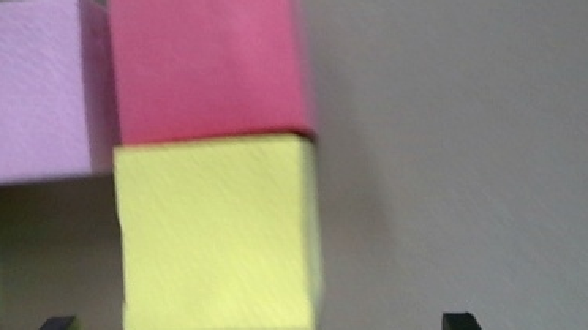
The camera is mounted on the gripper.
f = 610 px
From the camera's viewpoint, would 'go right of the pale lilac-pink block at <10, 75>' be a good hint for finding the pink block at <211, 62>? yes
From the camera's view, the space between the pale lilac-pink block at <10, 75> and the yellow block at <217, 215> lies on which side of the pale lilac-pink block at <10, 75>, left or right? right
